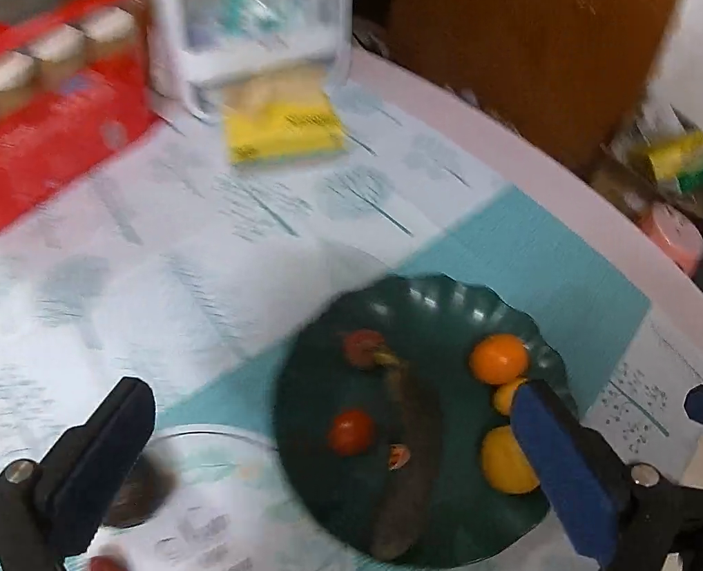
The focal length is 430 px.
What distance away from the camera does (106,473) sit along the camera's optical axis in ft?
0.257

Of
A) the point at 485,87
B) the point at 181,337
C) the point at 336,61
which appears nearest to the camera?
the point at 181,337

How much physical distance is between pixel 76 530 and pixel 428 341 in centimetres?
31.1

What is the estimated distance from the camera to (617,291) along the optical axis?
40.6 cm

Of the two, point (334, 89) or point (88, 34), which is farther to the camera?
point (334, 89)

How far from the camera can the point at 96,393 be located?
301mm

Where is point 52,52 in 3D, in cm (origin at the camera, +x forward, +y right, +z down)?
(31.4, -31.4, -24.3)

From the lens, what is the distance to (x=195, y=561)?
0.238 m

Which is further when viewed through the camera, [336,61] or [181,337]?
[336,61]

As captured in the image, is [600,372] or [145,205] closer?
[600,372]

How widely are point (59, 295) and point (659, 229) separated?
1543 millimetres

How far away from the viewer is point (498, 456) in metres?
0.261

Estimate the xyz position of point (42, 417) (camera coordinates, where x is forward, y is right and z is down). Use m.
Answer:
(0.279, -0.260, 0.118)

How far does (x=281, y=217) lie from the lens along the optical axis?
1.413ft

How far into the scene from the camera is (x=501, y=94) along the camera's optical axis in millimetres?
1788

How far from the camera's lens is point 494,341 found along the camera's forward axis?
1.035ft

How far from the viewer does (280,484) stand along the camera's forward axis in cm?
28.0

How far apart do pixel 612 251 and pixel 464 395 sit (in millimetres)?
281

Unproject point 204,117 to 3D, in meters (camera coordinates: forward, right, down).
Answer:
(0.516, -0.197, -0.225)

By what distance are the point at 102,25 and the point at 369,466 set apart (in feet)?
1.688

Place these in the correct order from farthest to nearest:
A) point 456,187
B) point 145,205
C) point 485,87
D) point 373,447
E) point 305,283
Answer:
point 485,87
point 456,187
point 145,205
point 305,283
point 373,447

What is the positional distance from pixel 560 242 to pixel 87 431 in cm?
47.5

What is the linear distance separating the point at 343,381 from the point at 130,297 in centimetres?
21.2
